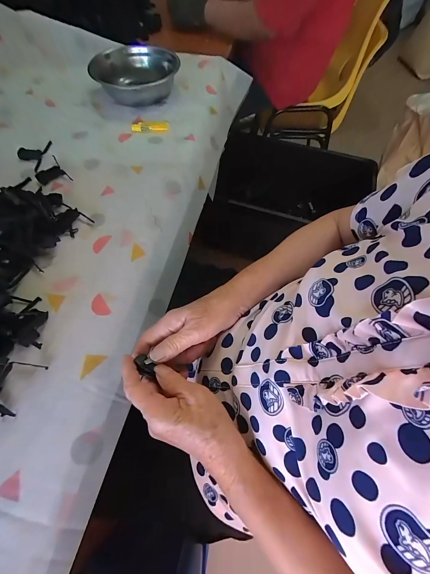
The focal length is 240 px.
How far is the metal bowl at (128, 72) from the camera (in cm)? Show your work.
Edges: (87, 65), (180, 65)
Real span ≈ 23.1 cm
Apparent span = 180 − 87 = 93 px
Distance from the camera = focal length × real span ÷ apparent span = 240 × 23.1 ÷ 93 = 59.6 cm
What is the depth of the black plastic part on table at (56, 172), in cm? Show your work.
Edges: (52, 155), (71, 180)
Real span ≈ 6.1 cm
Apparent span = √((71 − 52)² + (180 − 155)²) = 31 px
Distance from the camera = focal length × real span ÷ apparent span = 240 × 6.1 ÷ 31 = 47.2 cm
